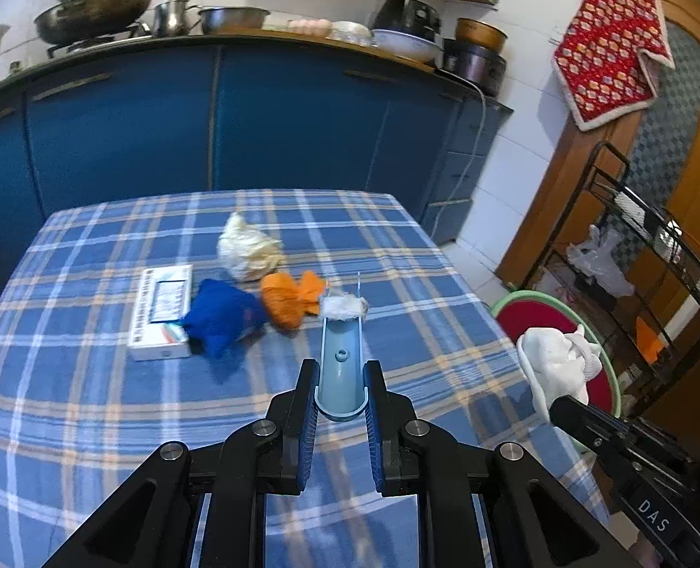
Prompt: Please determine whether pixel 500,301 is closer to the camera than pixel 524,453. True or false?
Response: false

Prompt: Between pixel 484,202 and pixel 205,388, what's closest to the camera?
Response: pixel 205,388

Prompt: In this picture, how far from the camera is pixel 525,135?
Response: approximately 1.117 m

Prompt: Of pixel 121,154 and pixel 421,310, is the latter farther from the camera? True or false?
Response: false

